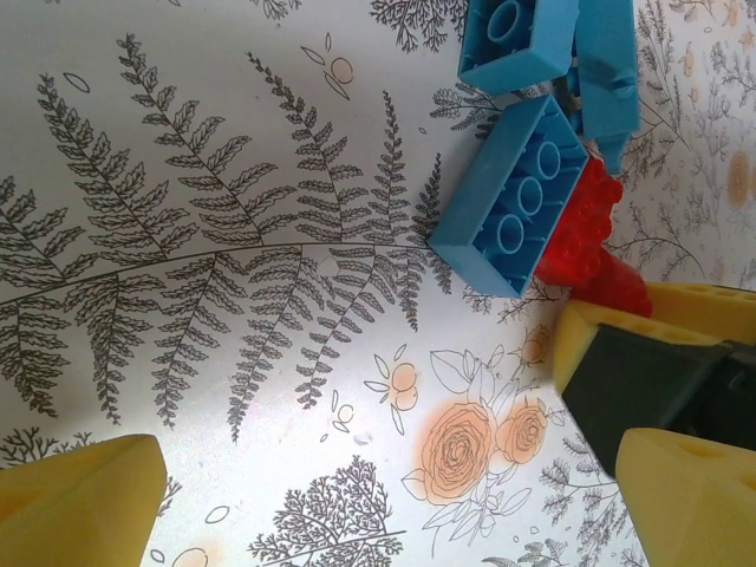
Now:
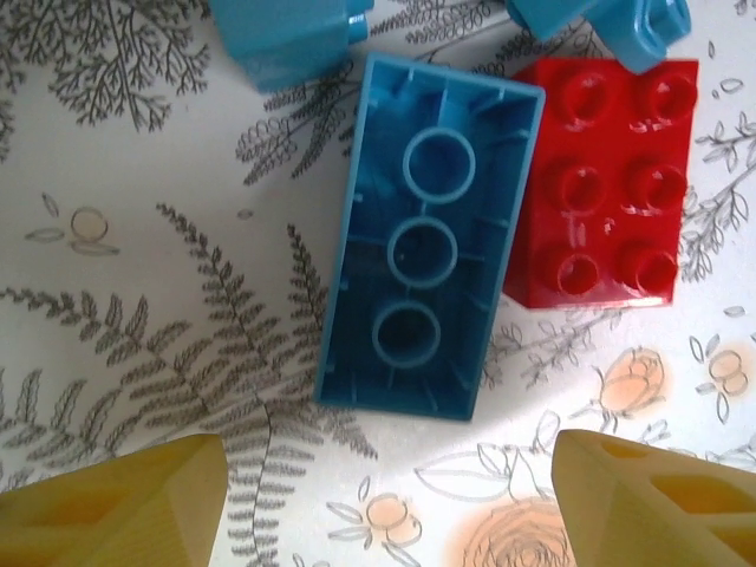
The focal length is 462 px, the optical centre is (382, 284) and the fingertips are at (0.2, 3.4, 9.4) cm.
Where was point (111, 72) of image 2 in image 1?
[400, 6]
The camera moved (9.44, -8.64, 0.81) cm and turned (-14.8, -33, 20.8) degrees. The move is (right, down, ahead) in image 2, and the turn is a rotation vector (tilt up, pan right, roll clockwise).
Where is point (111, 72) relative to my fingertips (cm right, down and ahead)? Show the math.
In image 1: (400, 6)
Lens distortion: small
Corrected for the turn = (400, 6) rotated by (14.8, 33, -20.8) degrees = (558, -300)
Disparity in x = 558 - 111 = 447 px
Pixels from centre = 558 - 382 = 176 px
Depth = (focal length * move right - pixels from centre * move ahead) / disparity = (462 * 9.44 - 176 * 0.81) / 447 = (4361.28 - 142.56) / 447 = 4218.72 / 447 = 9.4 cm
Right of the camera = (x - centre x) * depth / focal length = (111 - 382) * 9.4 / 462 = -5.5 cm
Down from the camera = (y - centre y) * depth / focal length = (72 - 284) * 9.4 / 462 = -4.3 cm
From the fingertips = (right, down, depth) - fingertips = (-5.5, -4.3, 9.4) - (0.2, 3.4, 9.4) = (-5.7, -7.7, 0.0) cm
Between the fingers? no
